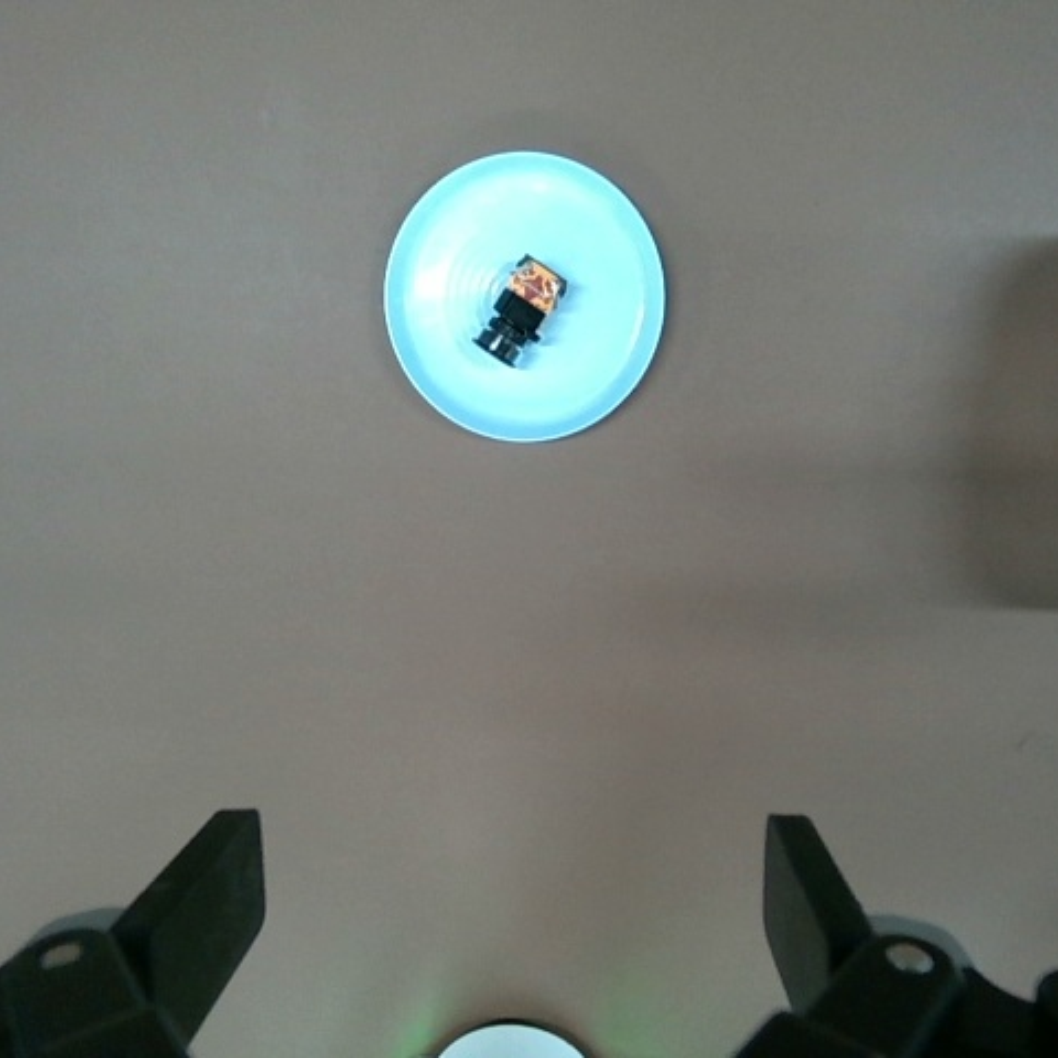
> is a 280 millimeters opening between the fingers wide enough for the light blue plate at [613, 369]? True or false?
True.
> Express, in the camera's frame, the shift needed to bring the light blue plate at [613, 369] to the location of the orange switch at [523, 307]: left/right, up/down, forward/back. (in mm) No need to be exact.
Left by 60 millimeters, up by 34 millimeters, back by 30 millimeters.
